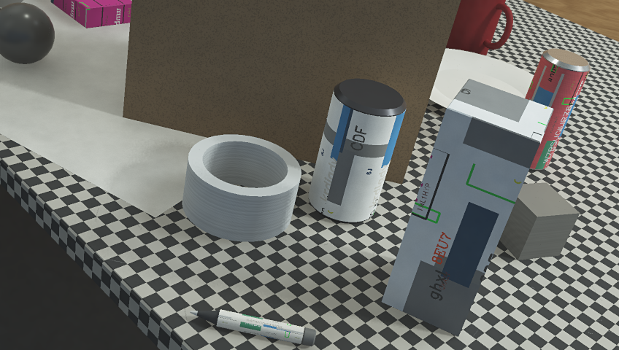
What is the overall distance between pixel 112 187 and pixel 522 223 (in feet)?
1.238

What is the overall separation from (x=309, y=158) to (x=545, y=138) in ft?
0.894

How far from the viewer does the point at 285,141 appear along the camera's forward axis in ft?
2.501

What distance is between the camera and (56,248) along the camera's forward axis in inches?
70.13

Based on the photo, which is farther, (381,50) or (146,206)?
(381,50)

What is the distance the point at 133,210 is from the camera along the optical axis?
642 millimetres

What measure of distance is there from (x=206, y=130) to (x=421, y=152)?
0.806ft

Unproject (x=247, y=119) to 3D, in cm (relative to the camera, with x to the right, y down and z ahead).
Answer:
(-6.3, -5.7, 75.5)

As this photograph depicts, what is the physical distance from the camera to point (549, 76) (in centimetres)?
79.9

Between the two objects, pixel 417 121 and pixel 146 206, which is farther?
pixel 417 121

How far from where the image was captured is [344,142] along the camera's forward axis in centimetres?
64.4

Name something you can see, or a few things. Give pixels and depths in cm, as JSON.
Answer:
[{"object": "can", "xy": [557, 93], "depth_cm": 80.1}, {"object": "ball", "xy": [25, 33], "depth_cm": 78.5}, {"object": "marker", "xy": [259, 326], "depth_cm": 53.8}]

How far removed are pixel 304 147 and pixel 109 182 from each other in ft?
0.667

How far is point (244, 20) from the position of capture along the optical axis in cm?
70.2

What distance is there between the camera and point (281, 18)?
0.696 m

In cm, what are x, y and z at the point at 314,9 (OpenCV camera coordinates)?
(0.5, -15.4, 68.8)

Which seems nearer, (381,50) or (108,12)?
(381,50)

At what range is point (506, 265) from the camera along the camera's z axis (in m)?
0.686
